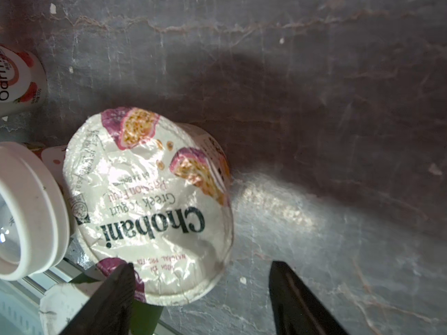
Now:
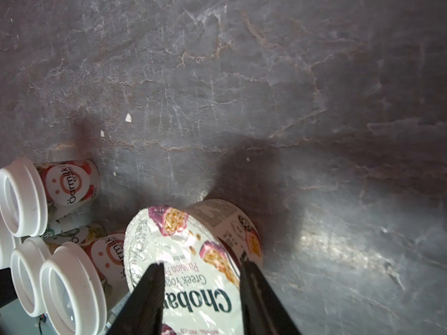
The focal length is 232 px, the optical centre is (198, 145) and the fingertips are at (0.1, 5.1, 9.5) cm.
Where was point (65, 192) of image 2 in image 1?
out of view
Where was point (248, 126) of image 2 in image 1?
out of view
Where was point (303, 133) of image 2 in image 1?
[367, 1]
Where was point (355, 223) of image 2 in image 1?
[407, 117]
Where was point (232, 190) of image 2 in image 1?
[251, 84]
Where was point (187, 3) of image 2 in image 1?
out of view
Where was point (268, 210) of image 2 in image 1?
[297, 108]
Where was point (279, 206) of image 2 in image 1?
[313, 102]
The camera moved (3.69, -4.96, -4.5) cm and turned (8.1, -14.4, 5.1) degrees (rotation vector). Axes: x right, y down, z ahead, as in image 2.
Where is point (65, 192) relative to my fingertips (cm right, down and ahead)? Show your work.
In image 1: out of view, so can't triangulate
Estimated depth ~ 23.4 cm
Right of the camera ~ -13.4 cm
Down from the camera ~ 4.4 cm
Offset = (right, down, depth) - fingertips = (-13.4, 4.4, 23.4) - (0.1, 5.1, 9.5) = (-13.5, -0.7, 13.9) cm
Between the fingers? no
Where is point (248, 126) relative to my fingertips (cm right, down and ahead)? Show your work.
In image 1: out of view, so can't triangulate
Estimated depth ~ 15.9 cm
Right of the camera = (x - centre x) * depth / focal length = (248 - 198) * 15.9 / 232 = 3.4 cm
Down from the camera = (y - centre y) * depth / focal length = (126 - 145) * 15.9 / 232 = -1.3 cm
Offset = (right, down, depth) - fingertips = (3.4, -1.3, 15.9) - (0.1, 5.1, 9.5) = (3.3, -6.4, 6.4) cm
Between the fingers? no
